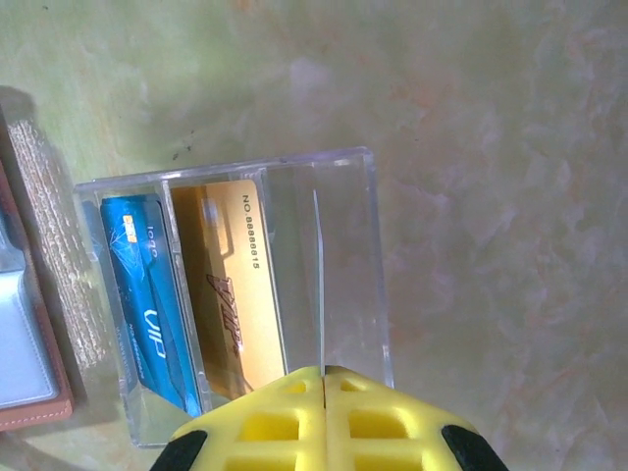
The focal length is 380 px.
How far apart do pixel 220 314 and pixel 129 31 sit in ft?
0.416

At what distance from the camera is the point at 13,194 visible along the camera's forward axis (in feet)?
0.561

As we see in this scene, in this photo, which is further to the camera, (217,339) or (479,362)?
(479,362)

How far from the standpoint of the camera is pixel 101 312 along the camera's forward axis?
0.183m

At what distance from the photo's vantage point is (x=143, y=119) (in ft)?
0.555

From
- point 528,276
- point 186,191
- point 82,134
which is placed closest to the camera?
point 186,191

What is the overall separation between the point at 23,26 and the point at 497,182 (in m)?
0.222

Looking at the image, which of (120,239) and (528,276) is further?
(528,276)

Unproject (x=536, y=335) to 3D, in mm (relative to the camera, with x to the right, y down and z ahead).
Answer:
(117, 53, 201)

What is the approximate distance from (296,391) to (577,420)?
8.41 inches

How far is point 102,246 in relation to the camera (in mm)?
178

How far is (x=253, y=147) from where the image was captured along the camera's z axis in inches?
6.88

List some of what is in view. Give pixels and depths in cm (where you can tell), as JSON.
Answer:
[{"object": "blue card", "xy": [147, 294], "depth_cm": 15.2}, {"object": "gold card", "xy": [231, 285], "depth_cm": 14.0}, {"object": "clear plastic box", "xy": [368, 245]}, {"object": "thin card", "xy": [321, 285], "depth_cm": 18.6}]

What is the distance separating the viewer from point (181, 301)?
137mm

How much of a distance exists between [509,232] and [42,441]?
0.259 m

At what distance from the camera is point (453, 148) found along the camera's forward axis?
18.1 cm

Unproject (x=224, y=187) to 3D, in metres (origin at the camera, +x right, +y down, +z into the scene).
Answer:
(-0.031, -0.016, 0.130)

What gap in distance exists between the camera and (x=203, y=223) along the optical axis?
0.469ft
